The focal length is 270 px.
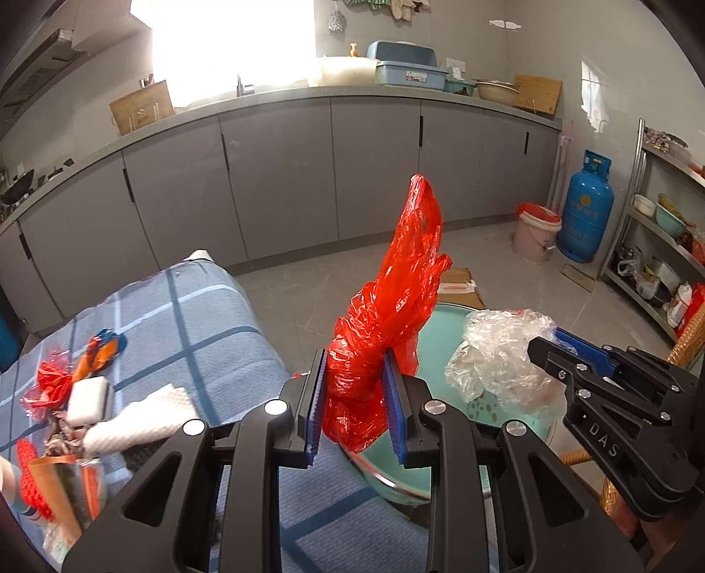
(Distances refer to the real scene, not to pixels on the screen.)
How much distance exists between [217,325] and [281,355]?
2.045 ft

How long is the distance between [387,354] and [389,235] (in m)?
1.291

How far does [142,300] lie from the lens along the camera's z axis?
1.034ft

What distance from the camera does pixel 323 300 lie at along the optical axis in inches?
42.24

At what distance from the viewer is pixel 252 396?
0.213 m

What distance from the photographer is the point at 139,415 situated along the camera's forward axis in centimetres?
14.5

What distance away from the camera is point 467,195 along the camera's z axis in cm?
134.2

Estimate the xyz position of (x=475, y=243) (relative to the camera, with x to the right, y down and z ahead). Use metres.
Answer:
(0.680, -0.256, 1.389)

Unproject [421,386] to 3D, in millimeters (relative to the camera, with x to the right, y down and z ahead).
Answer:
(23, 33, 86)

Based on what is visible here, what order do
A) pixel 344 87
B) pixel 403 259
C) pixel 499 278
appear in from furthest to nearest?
pixel 499 278 > pixel 344 87 > pixel 403 259

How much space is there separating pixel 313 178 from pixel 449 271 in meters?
0.648

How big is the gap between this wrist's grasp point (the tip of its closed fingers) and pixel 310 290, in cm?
100.8

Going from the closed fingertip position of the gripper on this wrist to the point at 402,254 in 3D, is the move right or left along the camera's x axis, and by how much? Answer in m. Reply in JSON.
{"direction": "right", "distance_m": 0.019}

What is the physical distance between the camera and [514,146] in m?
1.229

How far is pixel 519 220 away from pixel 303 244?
1.100 m

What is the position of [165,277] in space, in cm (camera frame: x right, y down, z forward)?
(-29.8, -2.0, 35.8)

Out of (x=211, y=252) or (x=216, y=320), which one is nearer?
(x=216, y=320)

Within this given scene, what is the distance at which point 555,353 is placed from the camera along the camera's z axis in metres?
0.126

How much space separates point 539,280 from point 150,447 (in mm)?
1474

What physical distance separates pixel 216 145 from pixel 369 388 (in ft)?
3.446

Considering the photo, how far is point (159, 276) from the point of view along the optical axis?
357 millimetres

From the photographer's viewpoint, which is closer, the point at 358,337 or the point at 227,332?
the point at 358,337

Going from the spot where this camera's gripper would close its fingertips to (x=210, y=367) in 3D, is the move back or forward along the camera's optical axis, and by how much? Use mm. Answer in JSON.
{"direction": "forward", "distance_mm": 106}

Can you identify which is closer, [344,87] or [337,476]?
[337,476]

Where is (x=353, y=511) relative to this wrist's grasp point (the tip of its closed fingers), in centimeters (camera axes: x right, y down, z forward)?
(0.0, 11.4, 0.7)

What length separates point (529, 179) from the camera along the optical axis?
55.82 inches

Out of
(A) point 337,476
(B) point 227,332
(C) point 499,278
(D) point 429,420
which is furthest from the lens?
(C) point 499,278
